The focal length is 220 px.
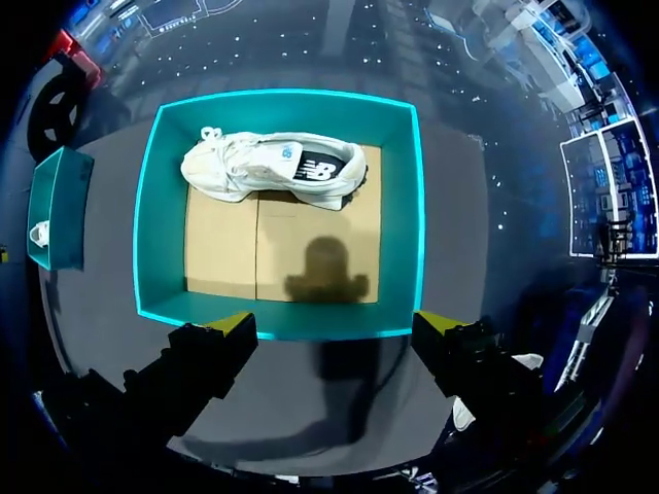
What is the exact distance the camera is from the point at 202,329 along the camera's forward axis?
0.242 ft

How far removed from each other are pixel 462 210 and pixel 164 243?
0.562 meters

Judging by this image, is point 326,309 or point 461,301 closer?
point 326,309

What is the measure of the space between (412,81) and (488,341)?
1.801ft

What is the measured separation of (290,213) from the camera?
354 millimetres

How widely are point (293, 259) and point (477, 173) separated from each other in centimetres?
44.6

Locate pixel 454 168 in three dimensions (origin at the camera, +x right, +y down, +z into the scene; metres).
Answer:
(0.261, -0.150, 0.407)

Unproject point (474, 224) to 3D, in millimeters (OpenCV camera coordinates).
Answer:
(308, -27, 411)

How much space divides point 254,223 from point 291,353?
0.793 ft

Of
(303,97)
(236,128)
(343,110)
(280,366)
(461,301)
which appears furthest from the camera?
(461,301)

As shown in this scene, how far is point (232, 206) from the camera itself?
341mm

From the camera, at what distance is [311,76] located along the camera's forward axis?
371 mm

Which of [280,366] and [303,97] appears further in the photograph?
[280,366]

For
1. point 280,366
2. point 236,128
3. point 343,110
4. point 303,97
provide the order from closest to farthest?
point 303,97 < point 343,110 < point 236,128 < point 280,366

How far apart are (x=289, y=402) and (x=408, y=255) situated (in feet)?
1.242

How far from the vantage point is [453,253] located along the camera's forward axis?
40.1 cm

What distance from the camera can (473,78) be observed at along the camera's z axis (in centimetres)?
43.4

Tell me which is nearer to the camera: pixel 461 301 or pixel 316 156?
pixel 316 156

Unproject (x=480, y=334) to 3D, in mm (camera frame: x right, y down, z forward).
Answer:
(60, 40, 69)

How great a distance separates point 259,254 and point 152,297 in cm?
19.3

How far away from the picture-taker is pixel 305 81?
1.211 ft

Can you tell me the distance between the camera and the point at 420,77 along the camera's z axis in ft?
1.331

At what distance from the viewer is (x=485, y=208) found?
0.417 m
